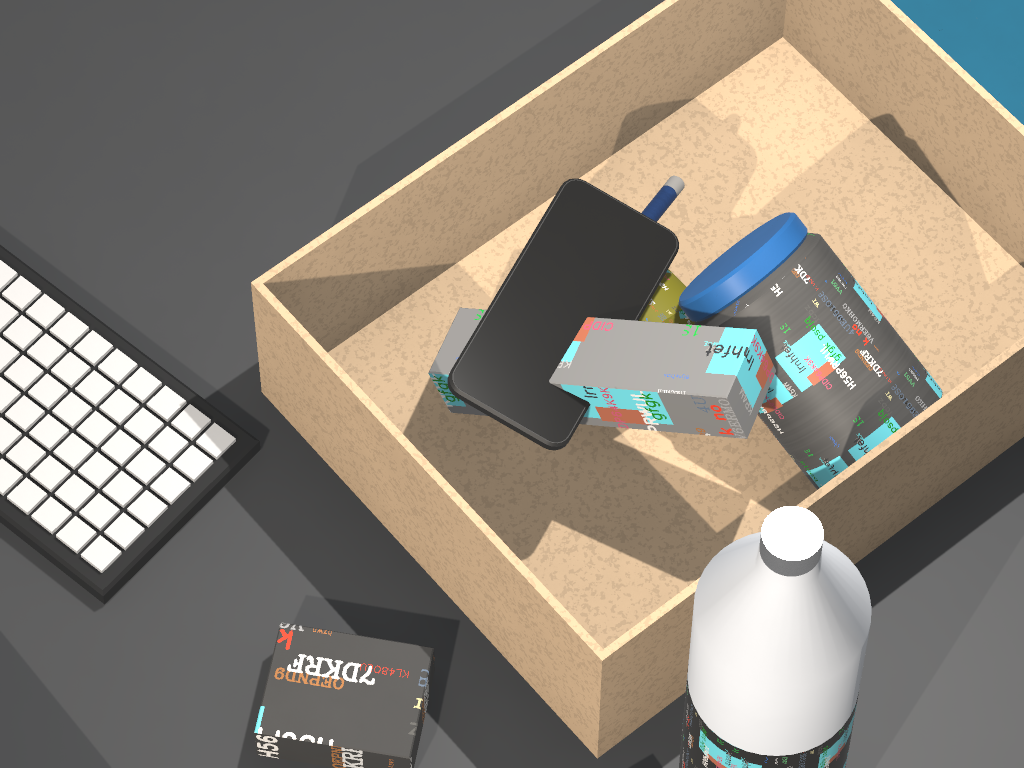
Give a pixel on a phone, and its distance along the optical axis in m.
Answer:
(552, 305), 2.256 m

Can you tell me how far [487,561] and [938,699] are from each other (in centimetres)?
26.8

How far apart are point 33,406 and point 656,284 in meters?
0.363

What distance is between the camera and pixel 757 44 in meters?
2.452

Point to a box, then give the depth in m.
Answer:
[344,699], 2.214 m

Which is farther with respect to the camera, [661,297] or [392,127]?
[392,127]

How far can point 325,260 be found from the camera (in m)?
2.272

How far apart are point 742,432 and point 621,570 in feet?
0.423

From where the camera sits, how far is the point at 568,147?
237.7 centimetres

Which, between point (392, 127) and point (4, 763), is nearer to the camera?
point (4, 763)

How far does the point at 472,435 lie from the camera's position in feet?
7.637

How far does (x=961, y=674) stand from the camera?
2.255m

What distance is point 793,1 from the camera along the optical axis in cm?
242.9

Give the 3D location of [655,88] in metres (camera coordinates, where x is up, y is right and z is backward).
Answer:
(0.174, 0.085, -2.400)

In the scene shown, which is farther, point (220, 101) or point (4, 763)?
point (220, 101)

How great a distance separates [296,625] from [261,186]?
309 millimetres

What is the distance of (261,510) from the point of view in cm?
230.6

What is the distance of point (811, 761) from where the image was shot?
207.6 cm

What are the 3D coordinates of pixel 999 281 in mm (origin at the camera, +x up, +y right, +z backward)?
(60, 285, -2381)
